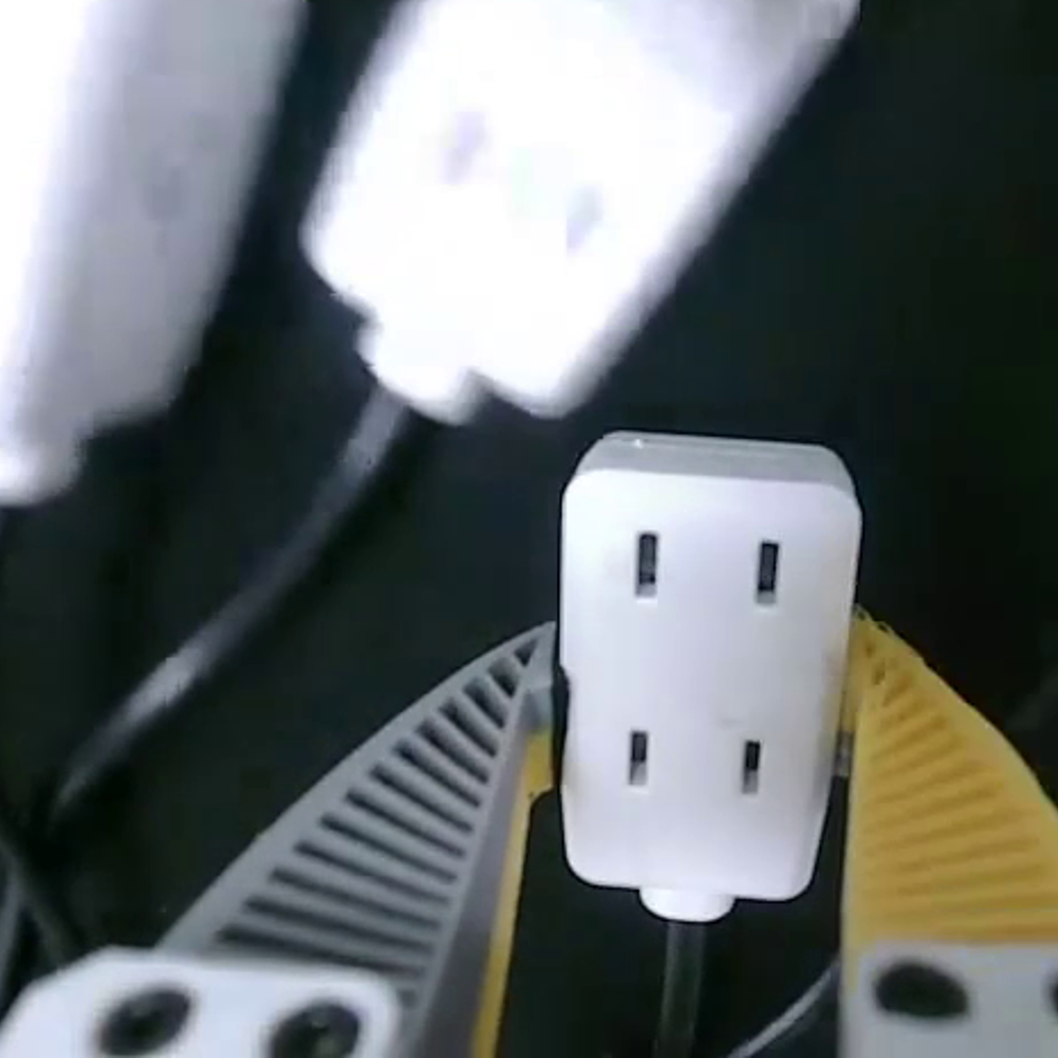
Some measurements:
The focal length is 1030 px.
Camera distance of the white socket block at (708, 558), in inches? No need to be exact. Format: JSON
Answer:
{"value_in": 4}
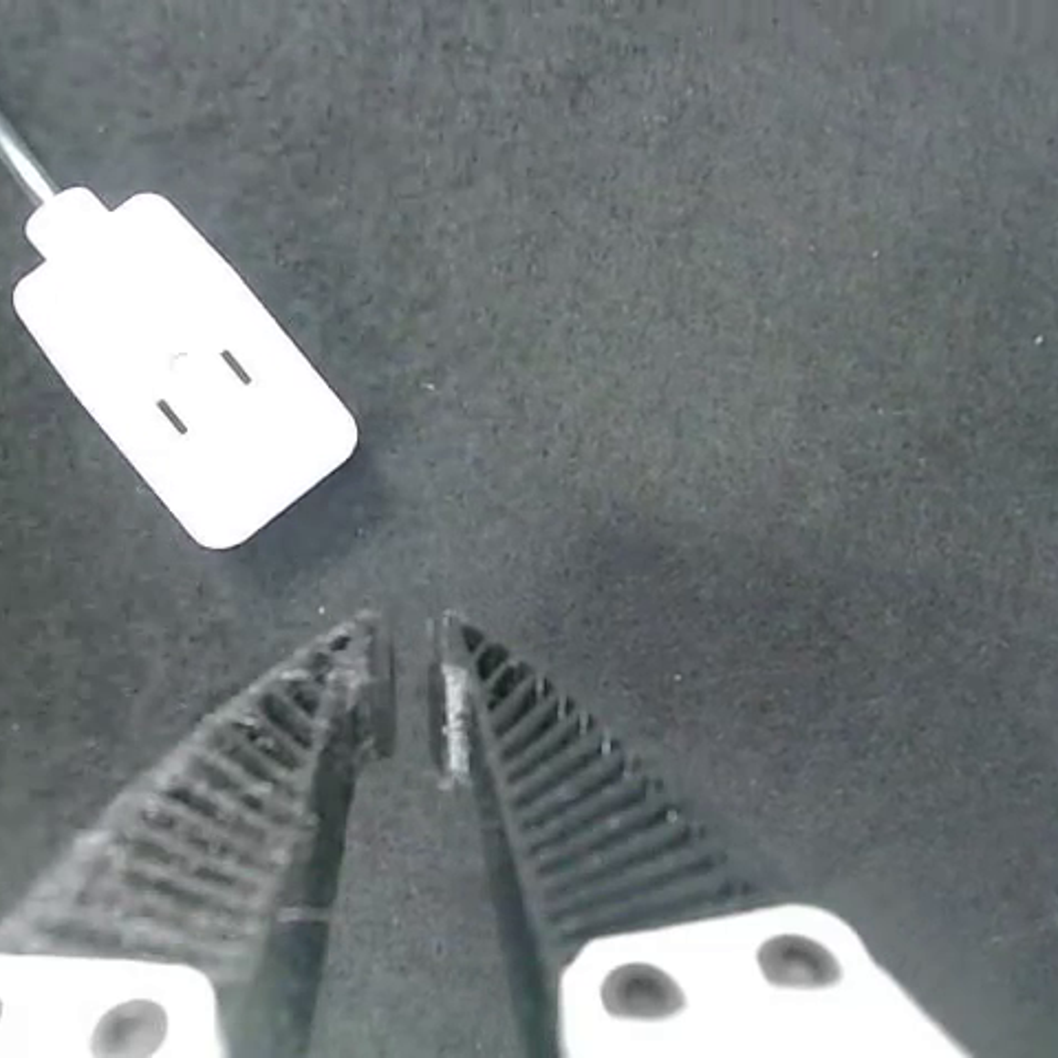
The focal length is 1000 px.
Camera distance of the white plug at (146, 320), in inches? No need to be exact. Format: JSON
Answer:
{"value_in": 6}
